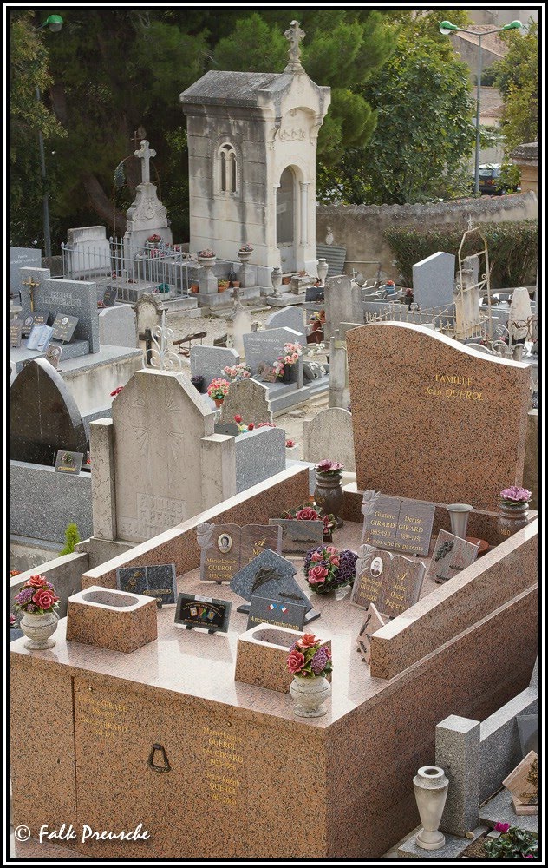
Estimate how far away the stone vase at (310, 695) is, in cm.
685.5
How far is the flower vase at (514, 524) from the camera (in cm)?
938.3
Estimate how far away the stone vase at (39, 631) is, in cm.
778.1
